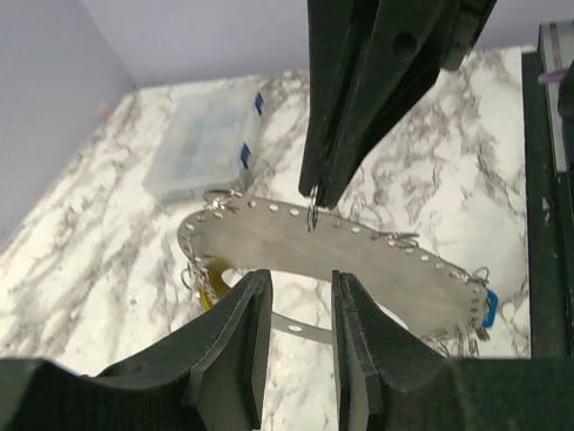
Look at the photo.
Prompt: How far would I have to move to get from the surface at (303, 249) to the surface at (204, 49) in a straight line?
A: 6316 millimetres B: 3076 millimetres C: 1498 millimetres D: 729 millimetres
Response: D

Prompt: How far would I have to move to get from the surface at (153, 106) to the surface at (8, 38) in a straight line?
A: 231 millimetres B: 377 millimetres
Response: A

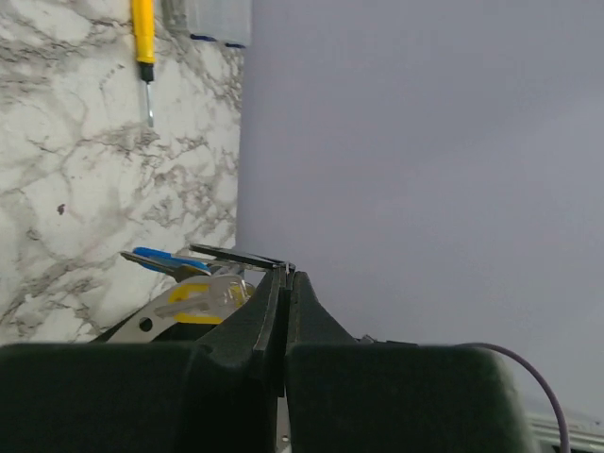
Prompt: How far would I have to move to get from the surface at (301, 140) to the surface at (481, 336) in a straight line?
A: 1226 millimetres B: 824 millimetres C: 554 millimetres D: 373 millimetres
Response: C

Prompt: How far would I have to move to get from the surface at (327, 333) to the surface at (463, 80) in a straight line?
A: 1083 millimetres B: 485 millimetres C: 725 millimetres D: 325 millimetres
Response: C

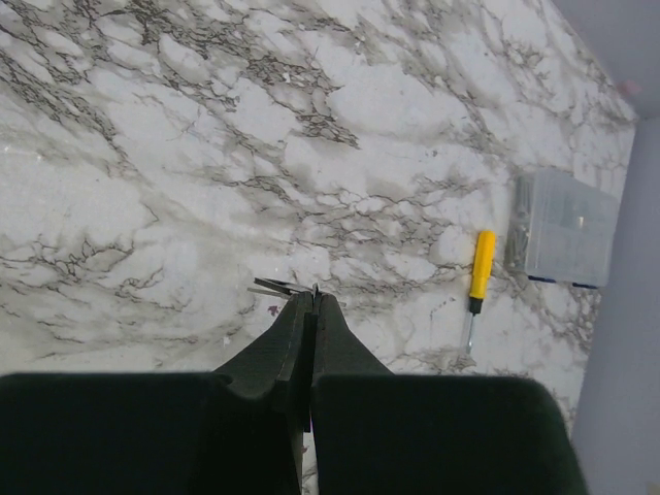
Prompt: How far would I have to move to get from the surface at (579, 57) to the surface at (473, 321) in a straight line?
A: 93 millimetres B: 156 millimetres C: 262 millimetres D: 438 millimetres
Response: D

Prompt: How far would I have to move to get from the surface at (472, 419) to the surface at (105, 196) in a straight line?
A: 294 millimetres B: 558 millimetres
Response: A

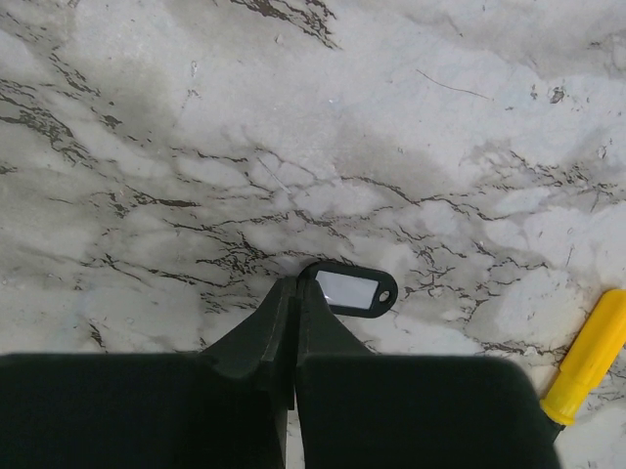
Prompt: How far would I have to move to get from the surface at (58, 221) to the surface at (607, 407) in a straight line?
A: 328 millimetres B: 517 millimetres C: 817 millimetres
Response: A

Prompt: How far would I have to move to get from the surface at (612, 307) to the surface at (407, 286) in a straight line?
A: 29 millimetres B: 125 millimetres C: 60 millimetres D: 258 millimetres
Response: B

